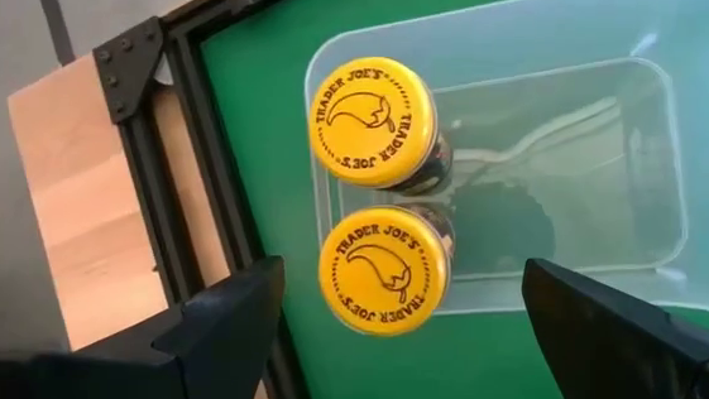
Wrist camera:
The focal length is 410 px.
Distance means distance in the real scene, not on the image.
Measured point to point, the point at (373, 380) and the point at (25, 296) are 43.6 cm apart.
Of the point at (296, 95) and the point at (25, 296), the one nearer the lens is the point at (296, 95).
Measured from the camera, the point at (407, 251) is 14.8 cm away.
The distance between the lens and the point at (420, 38) is 25.8 cm.
Relative to the camera, the point at (368, 167) sits at a depth of 15.4 cm.
